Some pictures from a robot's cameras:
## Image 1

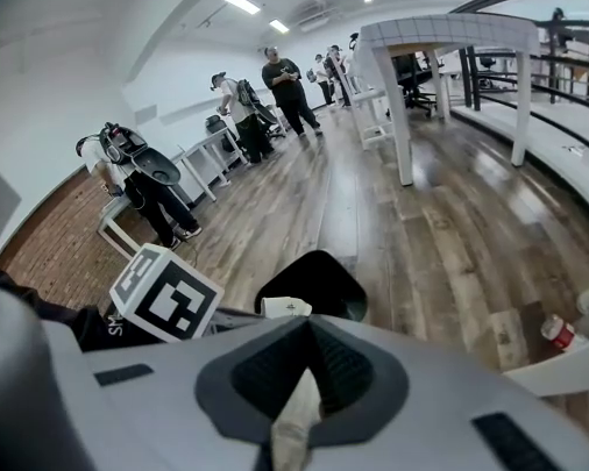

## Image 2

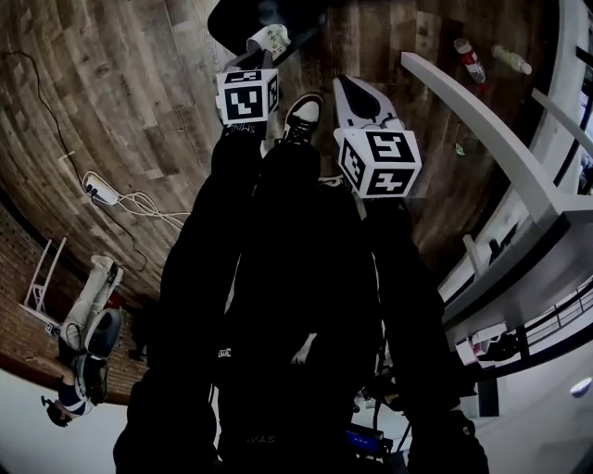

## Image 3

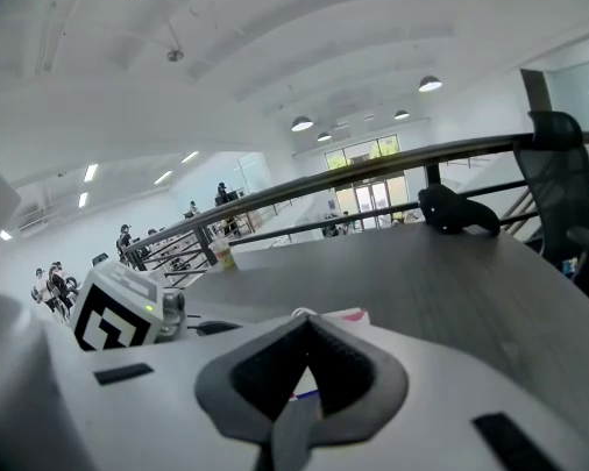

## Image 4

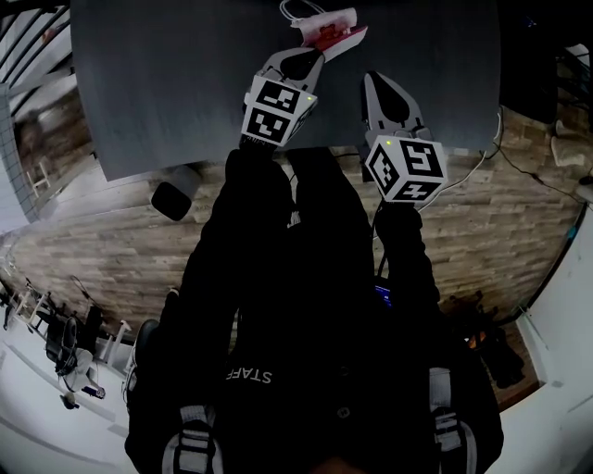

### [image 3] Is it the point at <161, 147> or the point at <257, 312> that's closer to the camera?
the point at <257, 312>

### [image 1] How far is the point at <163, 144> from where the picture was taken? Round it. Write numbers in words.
two hundred twenty-one centimetres

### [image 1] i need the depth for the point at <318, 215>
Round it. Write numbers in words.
ninety-nine centimetres

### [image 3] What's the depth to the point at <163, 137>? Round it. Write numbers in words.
two hundred thirty-nine centimetres

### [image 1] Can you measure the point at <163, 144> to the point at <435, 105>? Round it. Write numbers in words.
three hundred seventy-five centimetres

